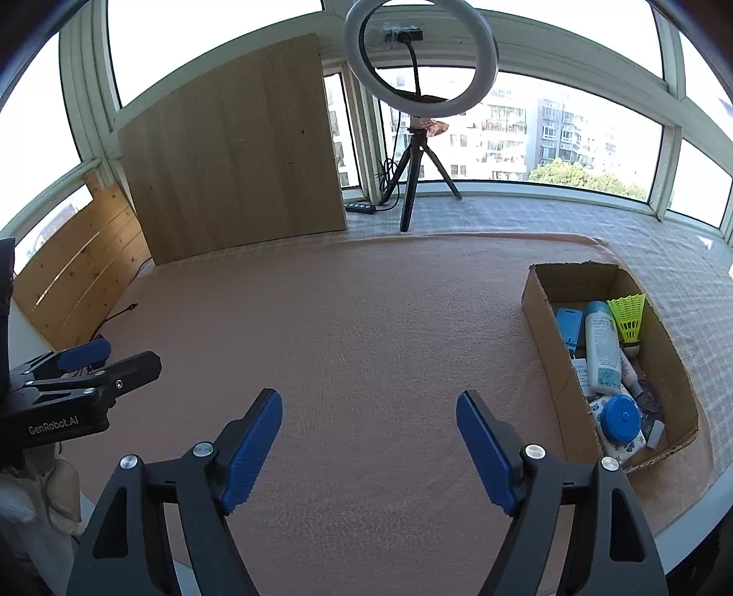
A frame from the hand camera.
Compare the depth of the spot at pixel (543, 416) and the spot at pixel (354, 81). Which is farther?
It's the spot at pixel (354, 81).
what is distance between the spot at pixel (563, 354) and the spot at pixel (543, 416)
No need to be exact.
The distance is about 7 cm.
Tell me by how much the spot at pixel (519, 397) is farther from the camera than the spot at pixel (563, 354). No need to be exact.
Around 4 cm deeper.
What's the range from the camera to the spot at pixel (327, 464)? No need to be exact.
I'd say 25 cm.
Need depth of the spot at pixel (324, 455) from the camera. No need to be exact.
Approximately 25 cm.
